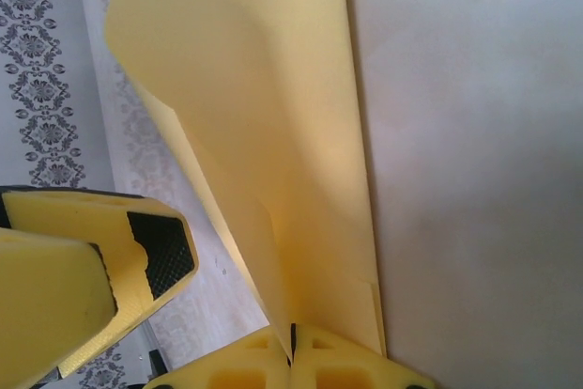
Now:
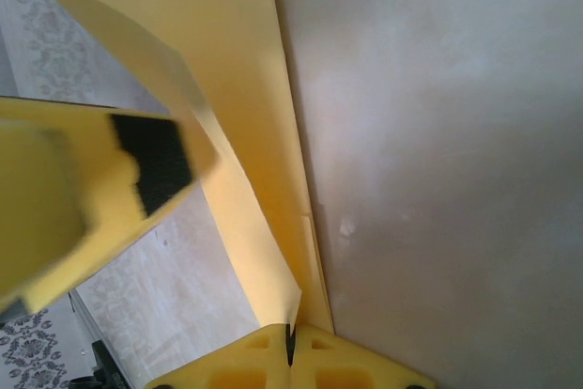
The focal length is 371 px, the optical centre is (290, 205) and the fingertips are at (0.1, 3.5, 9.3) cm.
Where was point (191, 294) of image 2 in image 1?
[246, 324]
